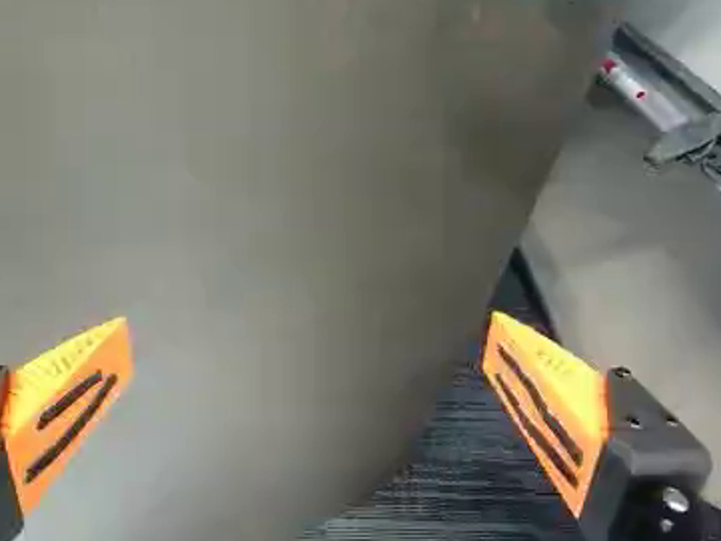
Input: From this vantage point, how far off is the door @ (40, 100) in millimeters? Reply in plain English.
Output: That's 182 mm.
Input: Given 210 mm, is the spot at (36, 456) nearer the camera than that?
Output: yes
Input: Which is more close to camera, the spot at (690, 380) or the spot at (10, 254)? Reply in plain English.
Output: The spot at (10, 254) is closer to the camera.
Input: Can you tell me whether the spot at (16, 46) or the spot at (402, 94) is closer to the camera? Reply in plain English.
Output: the spot at (16, 46)
